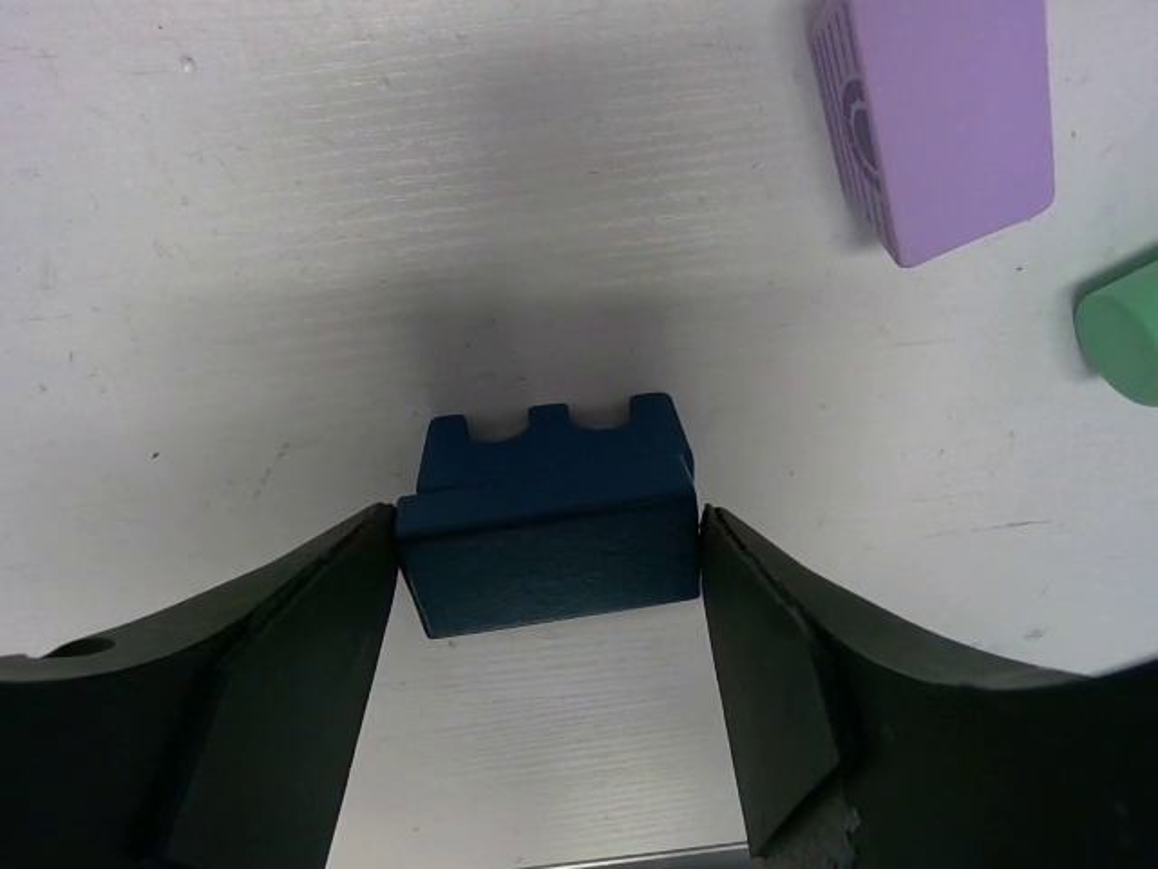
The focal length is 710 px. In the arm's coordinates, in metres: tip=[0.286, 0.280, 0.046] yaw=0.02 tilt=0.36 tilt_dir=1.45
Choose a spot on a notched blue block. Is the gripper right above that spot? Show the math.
Notched blue block: at (565, 520)
Where the gripper would land: (549, 524)
Offset right in the image ≈ 0.003 m
Offset up in the image ≈ 0.008 m
Image right, in the arm's axes = (cos(yaw), sin(yaw)) = (cos(0.02), sin(0.02)) = (1.000, 0.020)
Image up, in the arm's axes = (-sin(yaw), cos(yaw)) = (-0.020, 1.000)
Move = offset right × image right + offset up × image up = 0.003 × (1.000, 0.020) + 0.008 × (-0.020, 1.000) = (0.003, 0.008) m
New position = tip + move = (0.286, 0.280) + (0.003, 0.008) = (0.289, 0.288) m
Distance to move = √(0.003² + 0.008²) = 0.009 m
Lined up (within 0.02 m)? 0.009 < 0.02, so yes
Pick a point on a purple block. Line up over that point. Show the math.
Purple block: at (934, 85)
Where the gripper would land: (549, 524)
Offset right in the image ≈ 0.066 m
Offset up in the image ≈ 0.083 m
Image right, in the arm's axes = (cos(yaw), sin(yaw)) = (cos(0.02), sin(0.02)) = (1.000, 0.020)
Image up, in the arm's axes = (-sin(yaw), cos(yaw)) = (-0.020, 1.000)
Move = offset right × image right + offset up × image up = 0.066 × (1.000, 0.020) + 0.083 × (-0.020, 1.000) = (0.064, 0.084) m
New position = tip + move = (0.286, 0.280) + (0.064, 0.084) = (0.350, 0.364) m
Distance to move = √(0.064² + 0.084²) = 0.106 m
Lined up to begin with (within 0.02 m)? 0.106 ≥ 0.02, so no
